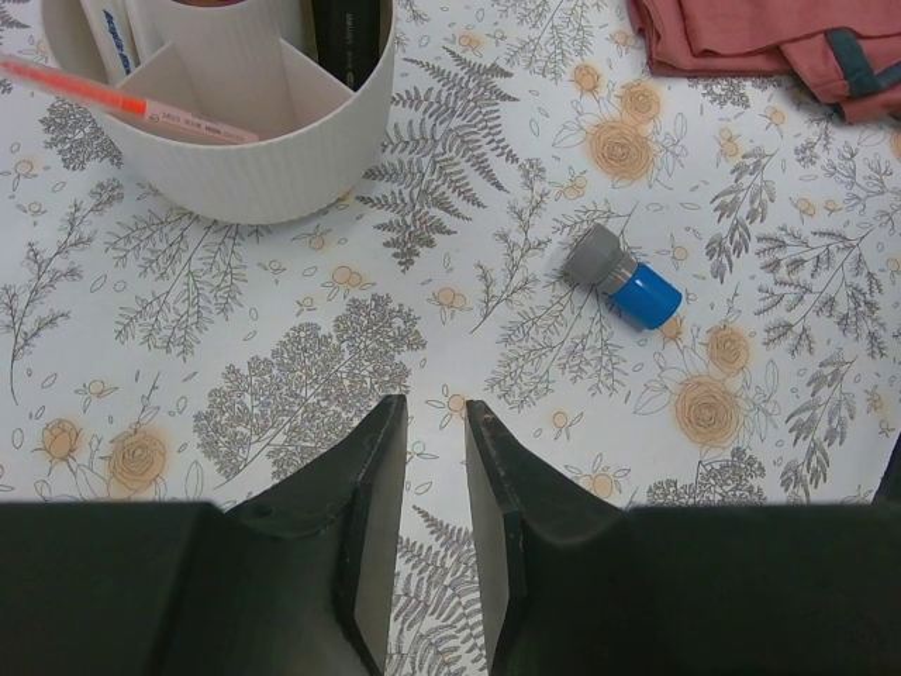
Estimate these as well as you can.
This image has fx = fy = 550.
Q1. does the gripper need to shift right to line up with the blue cap
A1. Yes.

Q2. How far in front of the tool tip does the blue cap sit along the gripper's pointing direction, ignoring sideways offset? No need to be exact.
A2. ~0.13m.

Q3. How far is the red cloth @ (693, 35) beyond where the jaws currently end, along the gripper axis? No need to be exact.
A3. ~0.31m.

Q4. How far to the side of the end effector does the orange-pink pen lie? No need to be exact.
A4. 0.14m to the left.

Q5. Sideways adjustment for the red cloth @ (693, 35)? No need to be exact.
A5. 0.17m to the right.

Q6. After a 0.2m push forward along its pointing axis, is the end effector still shy of the orange-pink pen?
A6. No.

